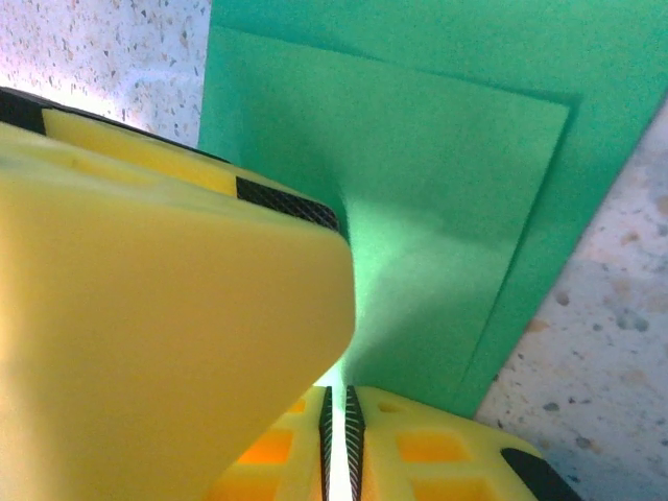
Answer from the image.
Q: camera to point <571, 301> distance pls
Roughly is fine. Tell me briefly.
A: It's 6 cm away.
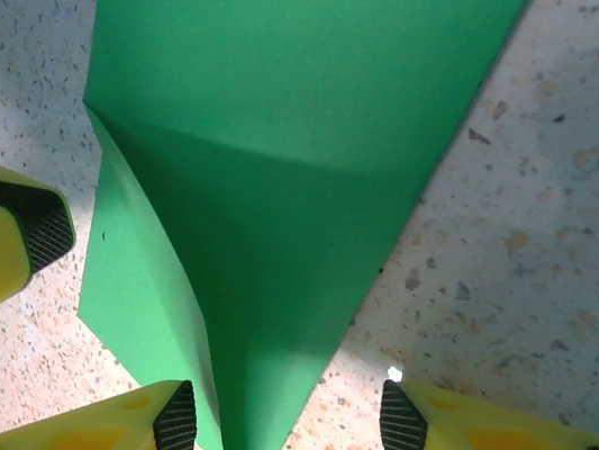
Q: camera to point <507, 105> distance pls
Roughly is fine. Tell me briefly.
A: It's 8 cm away.
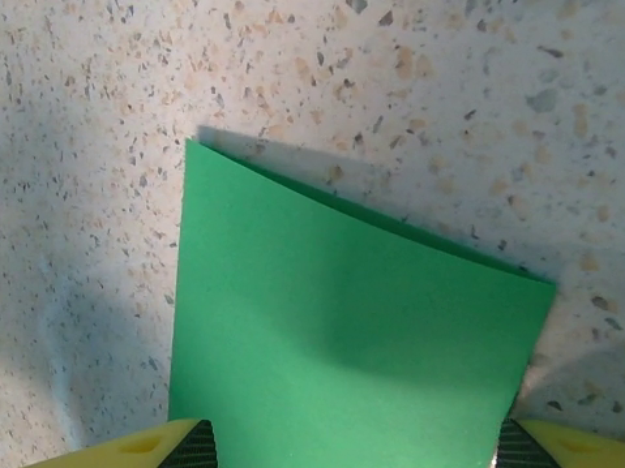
Q: camera to point <583, 167> distance pls
Roughly is fine. Tell me briefly.
A: It's 8 cm away.
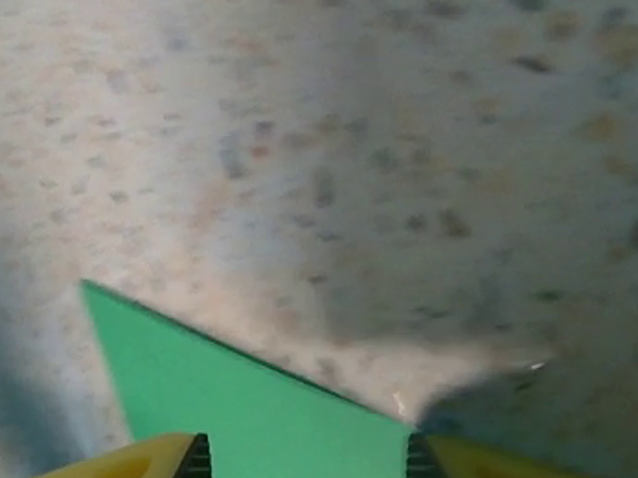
Q: camera to point <0, 326> distance pls
Roughly is fine. Tell me briefly.
A: It's 21 cm away.
